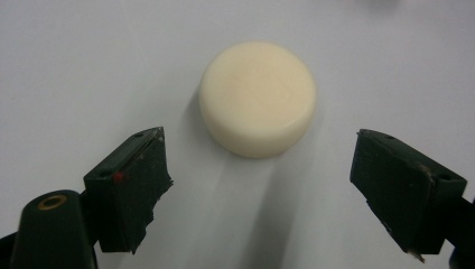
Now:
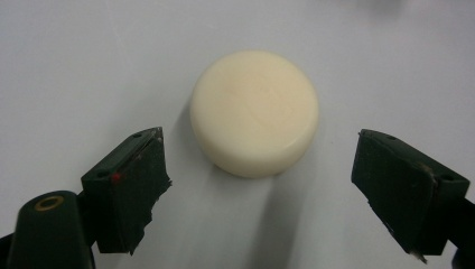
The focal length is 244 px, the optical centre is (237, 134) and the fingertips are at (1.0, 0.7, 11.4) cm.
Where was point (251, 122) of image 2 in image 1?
[254, 104]
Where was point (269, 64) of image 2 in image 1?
[271, 53]
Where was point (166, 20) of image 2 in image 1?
[176, 18]
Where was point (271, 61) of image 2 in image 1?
[273, 50]
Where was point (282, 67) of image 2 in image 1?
[283, 57]
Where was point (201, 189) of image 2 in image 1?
[206, 175]
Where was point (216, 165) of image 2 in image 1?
[221, 145]
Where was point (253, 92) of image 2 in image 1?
[256, 78]
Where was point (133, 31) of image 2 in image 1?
[146, 28]
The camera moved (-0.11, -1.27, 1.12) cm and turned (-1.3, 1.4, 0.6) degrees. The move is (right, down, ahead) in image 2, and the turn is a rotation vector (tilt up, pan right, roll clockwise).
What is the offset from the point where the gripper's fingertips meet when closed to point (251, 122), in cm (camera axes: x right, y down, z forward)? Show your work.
Match in image 1: (254, 104)
Lens distortion: small
Without the rotation = (254, 104) rotated by (1.3, -1.4, -0.6) degrees = (248, 98)
Parallax in y = 98 - 122 = -24 px
Pixels from centre = 98 - 134 = -36 px
Depth = (focal length * move down - pixels from centre * move ahead) / parallax = (244 * (-1.27) - (-36) * 1.12) / (-24) = (-309.88 - (-40.32)) / (-24) = -269.56 / (-24) = 11.2 cm
Right of the camera = (x - centre x) * depth / focal length = (251 - 237) * 11.2 / 244 = 0.6 cm
Down from the camera = (y - centre y) * depth / focal length = (122 - 134) * 11.2 / 244 = -0.6 cm
From the fingertips = (right, down, depth) - fingertips = (0.6, -0.6, 11.2) - (1.0, 0.7, 11.4) = (-0.4, -1.3, -0.2) cm
Between the fingers? maybe
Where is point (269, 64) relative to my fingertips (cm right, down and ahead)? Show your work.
Match in image 1: (271, 53)
Lens distortion: small
Without the rotation = (271, 53) rotated by (1.3, -1.4, -0.6) degrees = (264, 47)
Parallax in y = 47 - 64 = -17 px
Pixels from centre = 47 - 134 = -87 px
Depth = (focal length * move down - pixels from centre * move ahead) / parallax = (244 * (-1.27) - (-87) * 1.12) / (-17) = (-309.88 - (-97.44)) / (-17) = -212.44 / (-17) = 12.5 cm
Right of the camera = (x - centre x) * depth / focal length = (269 - 237) * 12.5 / 244 = 1.6 cm
Down from the camera = (y - centre y) * depth / focal length = (64 - 134) * 12.5 / 244 = -3.6 cm
From the fingertips = (right, down, depth) - fingertips = (1.6, -3.6, 12.5) - (1.0, 0.7, 11.4) = (0.6, -4.3, 1.1) cm
Between the fingers? no
